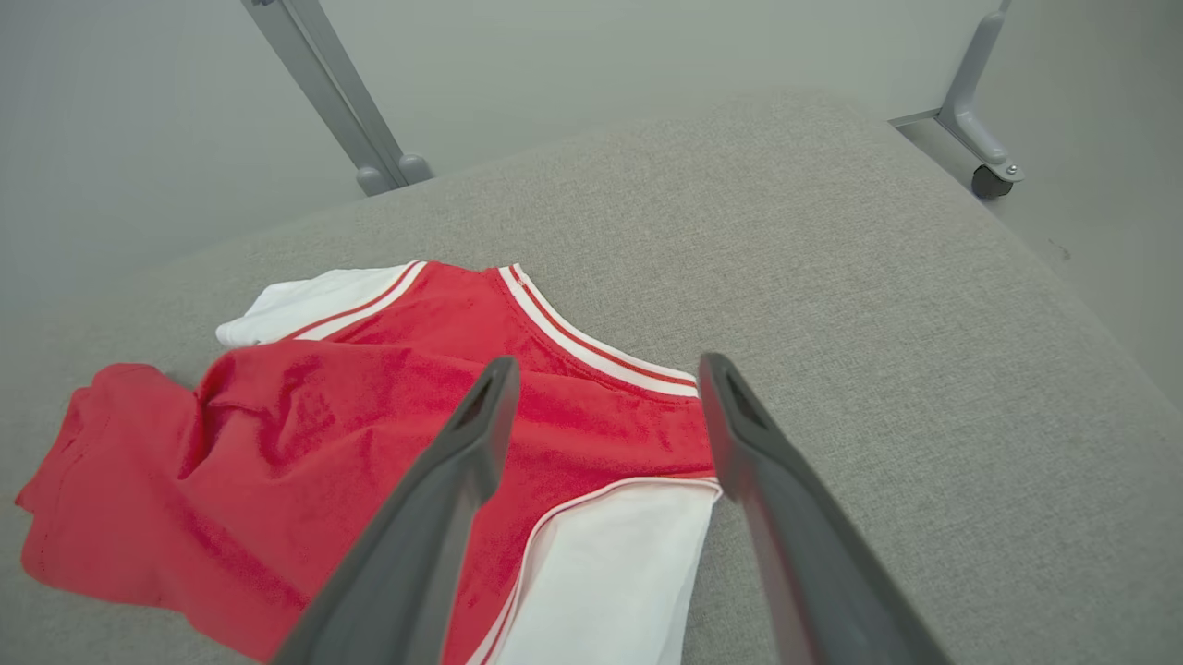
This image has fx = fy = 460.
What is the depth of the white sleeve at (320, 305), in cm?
30.1
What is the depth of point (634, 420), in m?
0.242
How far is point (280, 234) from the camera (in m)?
0.405
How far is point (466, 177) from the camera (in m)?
0.422
